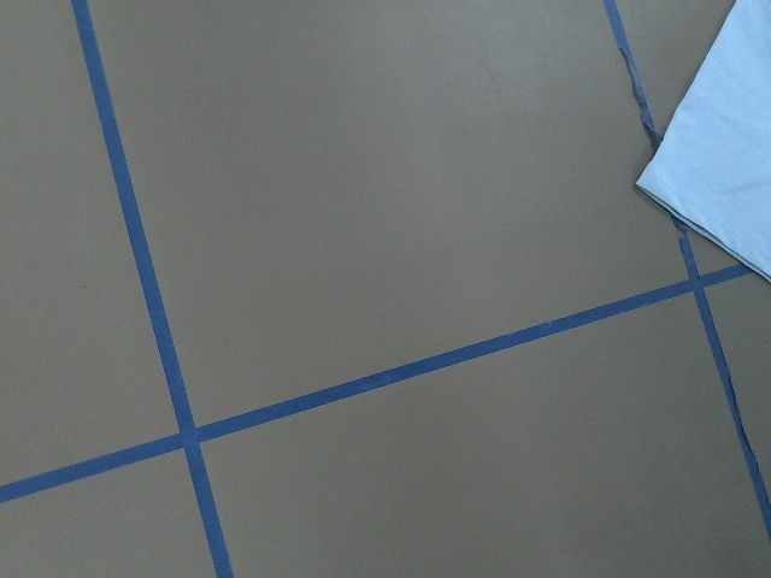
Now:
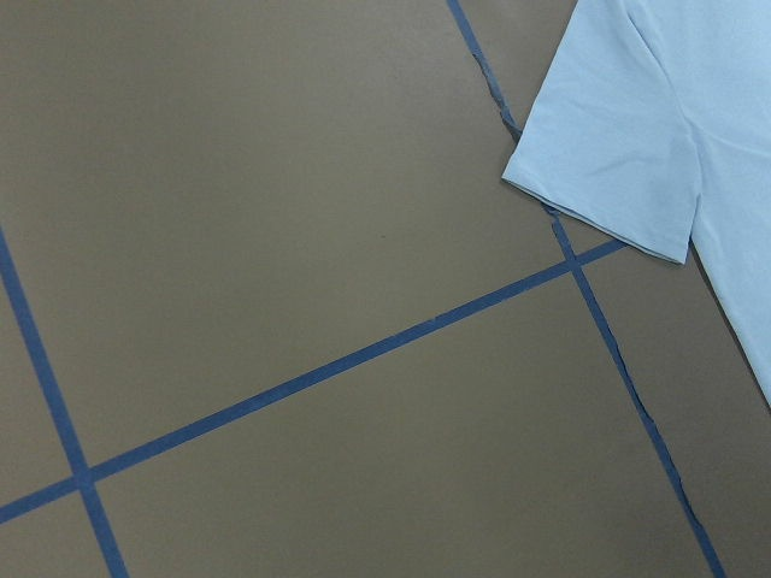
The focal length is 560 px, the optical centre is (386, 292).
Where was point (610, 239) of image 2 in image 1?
[736, 262]
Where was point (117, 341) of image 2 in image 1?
[234, 303]
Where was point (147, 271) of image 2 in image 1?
[271, 236]
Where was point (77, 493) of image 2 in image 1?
[182, 451]
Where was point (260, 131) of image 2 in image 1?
[397, 105]
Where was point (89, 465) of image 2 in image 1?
[196, 425]
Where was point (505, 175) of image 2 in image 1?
[639, 181]
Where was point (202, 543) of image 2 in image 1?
[298, 518]
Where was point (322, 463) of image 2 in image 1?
[423, 454]
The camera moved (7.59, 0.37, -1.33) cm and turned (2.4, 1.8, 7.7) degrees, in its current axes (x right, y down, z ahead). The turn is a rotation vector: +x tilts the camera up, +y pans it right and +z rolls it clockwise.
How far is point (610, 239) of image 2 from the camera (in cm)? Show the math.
Same point in image 1: (736, 262)
Lens distortion: small
Without the rotation = (736, 262) rotated by (-2.4, -1.8, -7.7) degrees = (706, 241)
Parallax in x = 706 - 610 = 96 px
Pixels from centre = 706 - 386 = 320 px
Depth = (focal length * move right - pixels from centre * move ahead) / parallax = (560 * 7.59 - 320 * (-1.33)) / 96 = (4250.4 - (-425.6)) / 96 = 4676 / 96 = 48.7 cm
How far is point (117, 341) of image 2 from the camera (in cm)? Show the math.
Same point in image 1: (234, 303)
Lens distortion: small
Without the rotation = (234, 303) rotated by (-2.4, -1.8, -7.7) degrees = (219, 348)
Parallax in x = 219 - 117 = 102 px
Pixels from centre = 219 - 386 = -167 px
Depth = (focal length * move right - pixels from centre * move ahead) / parallax = (560 * 7.59 - (-167) * (-1.33)) / 102 = (4250.4 - 222.11) / 102 = 4028.29 / 102 = 39.5 cm
